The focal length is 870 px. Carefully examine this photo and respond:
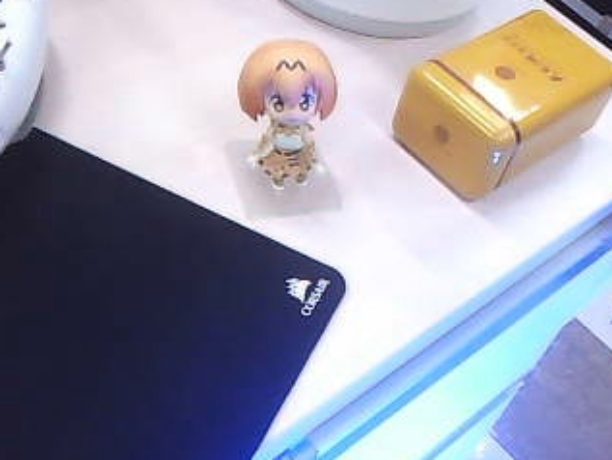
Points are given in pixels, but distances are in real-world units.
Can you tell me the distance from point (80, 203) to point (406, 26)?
0.945 feet

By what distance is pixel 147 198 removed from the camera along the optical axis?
521 mm

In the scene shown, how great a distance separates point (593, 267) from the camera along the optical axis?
61.3 cm

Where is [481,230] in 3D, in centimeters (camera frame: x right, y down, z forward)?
(11.3, 0.1, 55.7)

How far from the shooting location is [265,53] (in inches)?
19.14

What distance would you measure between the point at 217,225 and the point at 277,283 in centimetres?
5.3

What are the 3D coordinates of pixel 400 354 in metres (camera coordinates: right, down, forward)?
(0.053, 0.070, 0.489)

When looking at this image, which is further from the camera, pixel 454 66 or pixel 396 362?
pixel 454 66

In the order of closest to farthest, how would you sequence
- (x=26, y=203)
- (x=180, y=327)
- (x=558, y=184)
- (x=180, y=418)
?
(x=180, y=418) < (x=180, y=327) < (x=26, y=203) < (x=558, y=184)

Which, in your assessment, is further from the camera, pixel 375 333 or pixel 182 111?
pixel 182 111

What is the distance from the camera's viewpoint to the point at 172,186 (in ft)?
1.753

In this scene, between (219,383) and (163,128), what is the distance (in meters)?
0.191

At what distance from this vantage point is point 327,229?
21.01 inches

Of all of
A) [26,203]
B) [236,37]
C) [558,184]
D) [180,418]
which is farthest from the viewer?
[236,37]

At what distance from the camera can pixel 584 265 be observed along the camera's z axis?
59.1 centimetres

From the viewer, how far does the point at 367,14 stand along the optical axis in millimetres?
648

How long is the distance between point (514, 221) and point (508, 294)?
0.050m

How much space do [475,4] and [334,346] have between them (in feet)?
1.118

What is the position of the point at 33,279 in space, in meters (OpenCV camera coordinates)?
(-0.143, 0.026, 0.470)

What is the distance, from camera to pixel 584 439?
52.55 inches

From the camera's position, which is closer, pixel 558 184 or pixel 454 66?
pixel 454 66

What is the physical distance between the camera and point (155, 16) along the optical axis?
0.637 m

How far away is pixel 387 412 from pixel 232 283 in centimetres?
11.4
